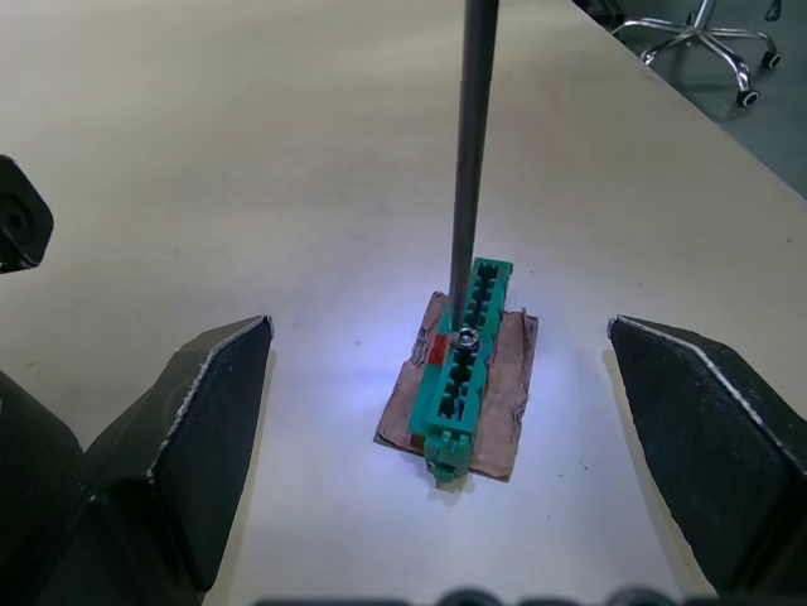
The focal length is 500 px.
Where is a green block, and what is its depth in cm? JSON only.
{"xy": [447, 407], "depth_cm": 8.9}
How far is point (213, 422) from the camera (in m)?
0.073
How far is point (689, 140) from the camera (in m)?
0.161
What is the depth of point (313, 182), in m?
0.155
